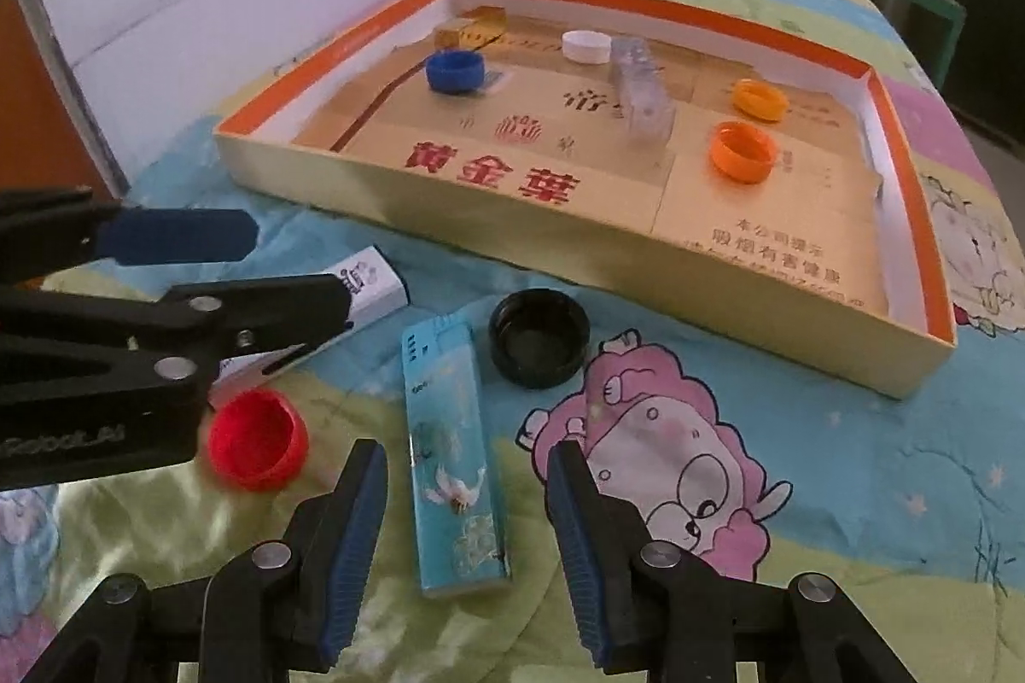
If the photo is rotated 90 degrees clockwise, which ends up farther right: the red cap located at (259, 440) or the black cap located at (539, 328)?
the black cap
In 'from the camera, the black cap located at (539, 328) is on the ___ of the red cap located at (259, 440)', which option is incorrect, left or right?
left
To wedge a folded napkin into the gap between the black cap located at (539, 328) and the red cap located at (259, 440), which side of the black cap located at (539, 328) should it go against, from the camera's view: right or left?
left
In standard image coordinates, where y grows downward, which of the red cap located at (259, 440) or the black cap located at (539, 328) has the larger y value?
the red cap
